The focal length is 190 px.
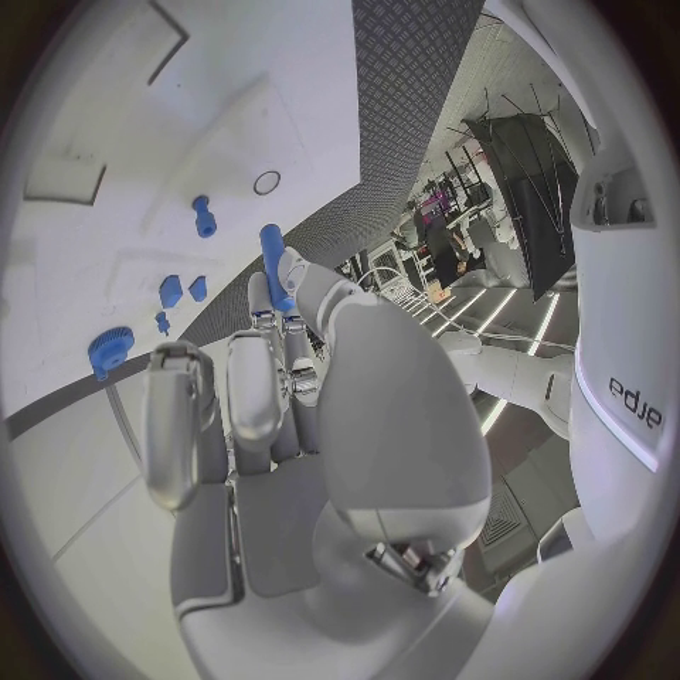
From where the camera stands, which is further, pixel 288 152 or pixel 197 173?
pixel 288 152

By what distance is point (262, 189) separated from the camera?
130 millimetres

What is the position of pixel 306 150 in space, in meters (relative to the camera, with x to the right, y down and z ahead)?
(-0.021, -0.119, 0.121)

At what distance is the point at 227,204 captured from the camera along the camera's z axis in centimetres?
12.0

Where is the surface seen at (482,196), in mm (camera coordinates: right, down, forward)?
(1925, -1483, 1739)

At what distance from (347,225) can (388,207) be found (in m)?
0.103

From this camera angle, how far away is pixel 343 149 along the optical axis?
141 millimetres

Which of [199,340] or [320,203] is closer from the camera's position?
[320,203]

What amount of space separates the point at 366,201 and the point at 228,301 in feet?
0.905

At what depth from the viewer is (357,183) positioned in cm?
21.2

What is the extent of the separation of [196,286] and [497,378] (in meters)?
0.547

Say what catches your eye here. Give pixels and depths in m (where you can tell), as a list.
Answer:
- short blue pin (204, 216): 0.097 m
- blue peg (272, 264)

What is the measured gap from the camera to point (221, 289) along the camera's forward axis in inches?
9.81

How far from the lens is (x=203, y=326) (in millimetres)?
338

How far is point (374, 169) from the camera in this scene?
20.0 cm

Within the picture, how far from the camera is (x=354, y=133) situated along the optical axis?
0.422 feet

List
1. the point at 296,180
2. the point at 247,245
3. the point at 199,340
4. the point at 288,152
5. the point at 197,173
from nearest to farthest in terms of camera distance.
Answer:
the point at 197,173, the point at 288,152, the point at 296,180, the point at 247,245, the point at 199,340

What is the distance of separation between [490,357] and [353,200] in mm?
392
